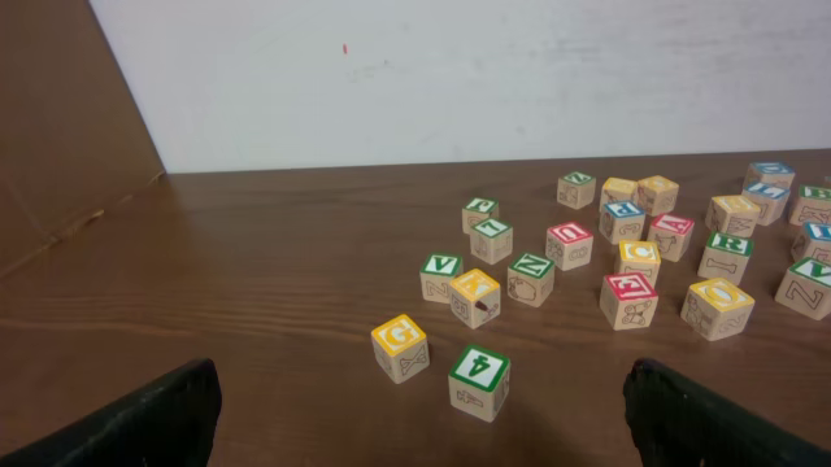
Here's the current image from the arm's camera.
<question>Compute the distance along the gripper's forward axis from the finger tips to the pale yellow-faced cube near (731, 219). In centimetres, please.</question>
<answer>28.4 cm along the approach axis.</answer>
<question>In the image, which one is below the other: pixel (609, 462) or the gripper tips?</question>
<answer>Pixel (609, 462) appears below the gripper tips in the image.</answer>
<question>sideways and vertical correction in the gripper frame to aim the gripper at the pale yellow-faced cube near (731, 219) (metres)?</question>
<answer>It's 0.290 m to the right and 0.087 m down in the gripper's frame.</answer>
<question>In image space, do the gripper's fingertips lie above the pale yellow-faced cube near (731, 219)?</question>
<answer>No.</answer>
